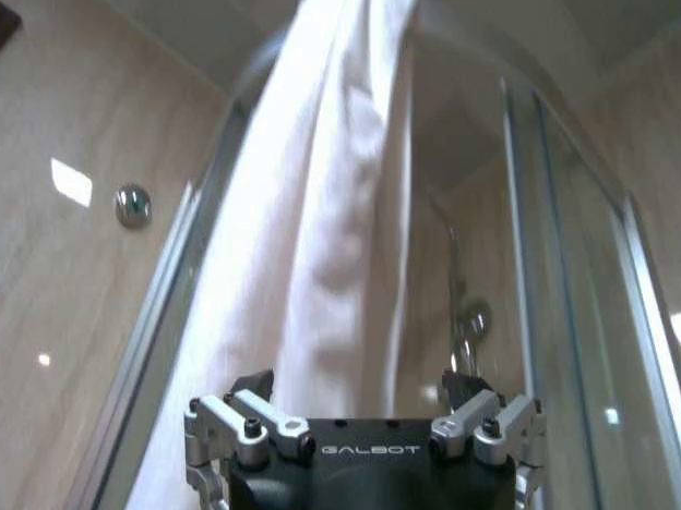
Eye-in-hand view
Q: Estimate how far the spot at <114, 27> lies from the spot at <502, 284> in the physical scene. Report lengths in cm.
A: Approx. 141.8 cm.
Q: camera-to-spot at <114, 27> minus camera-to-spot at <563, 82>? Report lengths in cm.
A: Approx. 17.3 cm.
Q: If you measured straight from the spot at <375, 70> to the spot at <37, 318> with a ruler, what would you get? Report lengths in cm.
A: Approx. 89.4 cm.
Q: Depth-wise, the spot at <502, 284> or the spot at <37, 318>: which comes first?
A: The spot at <37, 318>.
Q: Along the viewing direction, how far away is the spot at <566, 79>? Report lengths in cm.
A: Approx. 101.8 cm.
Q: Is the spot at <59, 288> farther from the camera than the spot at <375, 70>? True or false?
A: True.
